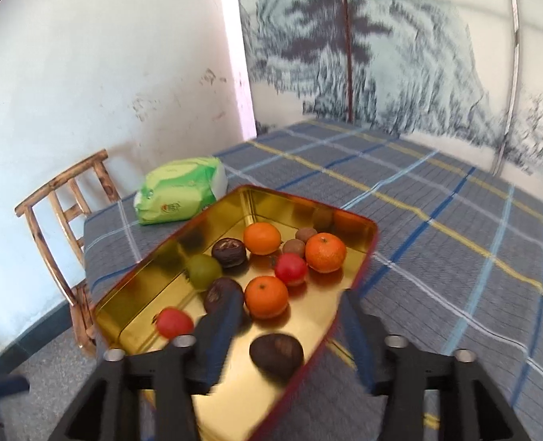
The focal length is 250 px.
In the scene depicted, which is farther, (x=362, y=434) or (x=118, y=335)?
(x=118, y=335)

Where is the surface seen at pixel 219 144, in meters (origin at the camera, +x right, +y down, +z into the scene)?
(-0.249, -0.360, 1.103)

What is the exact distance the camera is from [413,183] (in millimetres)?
364

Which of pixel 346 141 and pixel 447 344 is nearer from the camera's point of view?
pixel 447 344

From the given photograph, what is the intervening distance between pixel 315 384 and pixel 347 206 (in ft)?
0.781

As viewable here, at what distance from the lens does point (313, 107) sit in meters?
0.812

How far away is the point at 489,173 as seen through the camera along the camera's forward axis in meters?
0.386

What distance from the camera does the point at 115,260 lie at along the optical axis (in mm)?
286

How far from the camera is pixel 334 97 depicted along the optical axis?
733 millimetres

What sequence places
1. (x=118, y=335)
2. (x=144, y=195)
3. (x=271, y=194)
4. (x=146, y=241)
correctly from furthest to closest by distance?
(x=144, y=195), (x=146, y=241), (x=271, y=194), (x=118, y=335)

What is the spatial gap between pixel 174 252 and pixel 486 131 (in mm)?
740

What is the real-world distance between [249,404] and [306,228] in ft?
0.603

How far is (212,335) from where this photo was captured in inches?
3.12

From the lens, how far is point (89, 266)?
0.283m

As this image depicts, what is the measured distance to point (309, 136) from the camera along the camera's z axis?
569 mm

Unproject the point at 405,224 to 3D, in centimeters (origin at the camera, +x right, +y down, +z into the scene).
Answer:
(17.4, 0.4, 28.4)

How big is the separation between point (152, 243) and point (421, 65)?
0.736 m

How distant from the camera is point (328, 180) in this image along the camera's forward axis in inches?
15.38

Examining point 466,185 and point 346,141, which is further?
point 346,141

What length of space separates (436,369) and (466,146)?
0.697 meters

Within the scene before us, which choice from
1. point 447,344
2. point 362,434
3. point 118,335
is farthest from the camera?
point 118,335

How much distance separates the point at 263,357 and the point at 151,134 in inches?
38.67

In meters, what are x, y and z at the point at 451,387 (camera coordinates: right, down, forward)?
(0.054, 0.051, 0.046)
